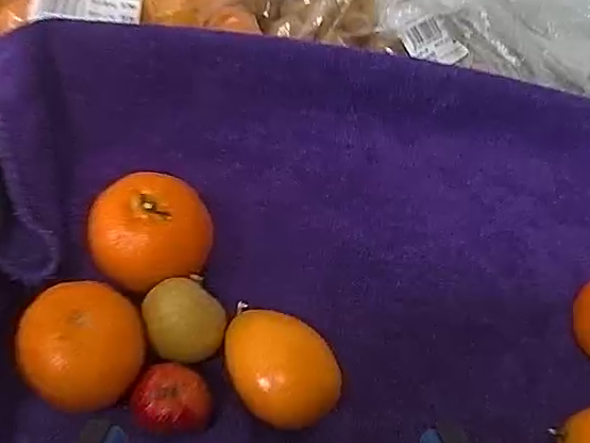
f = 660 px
Q1. Suppose the yellow-green fruit at (183, 317) gets nudged to the left in the picture; would it end up more centred?
A: no B: yes
A1. A

Q2. Suppose a robot must pull the small red fruit at (169, 395), not push it, so it ends up further off-centre in the image. Which side of the small red fruit at (169, 395) should the gripper hold, right or left?
A: left B: right
A2. A

Q3. Pushing the yellow-green fruit at (183, 317) leftward: does that bring it nearer the image centre?
A: yes B: no
A3. B

Q4. Pushing the purple towel at (388, 167) from its right side in the image, would it travel toward the edge or the middle of the photo?
A: the middle B: the edge
A4. A

